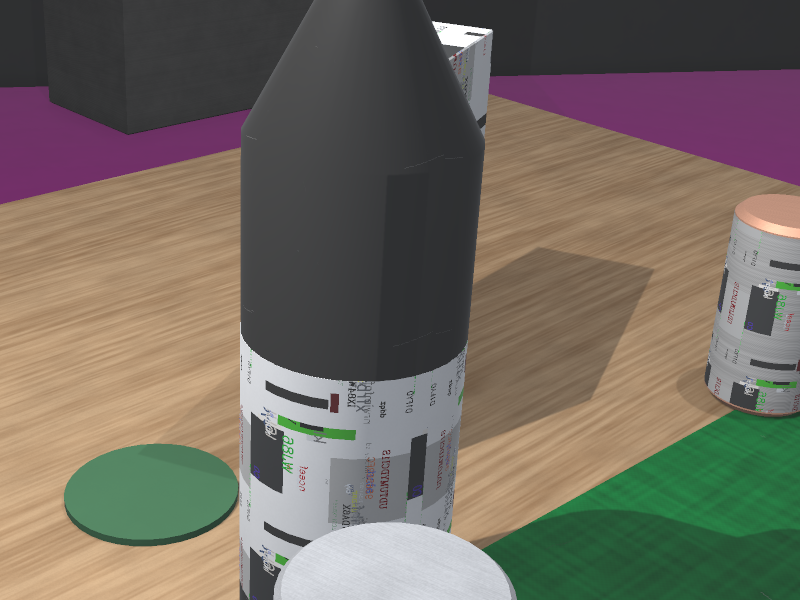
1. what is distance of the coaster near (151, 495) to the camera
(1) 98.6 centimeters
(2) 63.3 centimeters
(2) 63.3 centimeters
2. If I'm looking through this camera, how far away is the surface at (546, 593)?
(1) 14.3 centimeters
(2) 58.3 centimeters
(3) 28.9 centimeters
(2) 58.3 centimeters
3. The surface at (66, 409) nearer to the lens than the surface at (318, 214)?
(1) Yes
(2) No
(2) No
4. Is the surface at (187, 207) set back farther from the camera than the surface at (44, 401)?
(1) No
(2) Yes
(2) Yes
